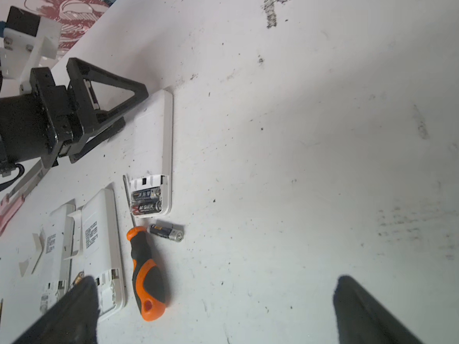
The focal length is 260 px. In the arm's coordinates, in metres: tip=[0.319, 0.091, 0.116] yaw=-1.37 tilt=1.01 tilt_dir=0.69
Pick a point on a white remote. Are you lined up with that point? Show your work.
White remote: pixel (154, 136)
Spot straight below the gripper: (310, 271)
Gap right in the picture ≈ -0.154 m
Gap up in the picture ≈ 0.124 m
Picture right, in the arm's axes = (cos(yaw), sin(yaw)) = (cos(-1.37), sin(-1.37)) = (0.199, -0.980)
Picture up, in the arm's axes = (-sin(yaw), cos(yaw)) = (0.980, 0.199)
Move = gap right * picture right + gap up * picture up = -0.154 * (0.199, -0.980) + 0.124 * (0.980, 0.199) = (0.091, 0.176) m
Goal = tip + move = (0.319, 0.091) + (0.091, 0.176) = (0.410, 0.267) m
Distance to move = sqrt(0.091^2 + 0.176^2) = 0.198 m
Lined up (within 0.02 m)? 0.198 >= 0.02, so no
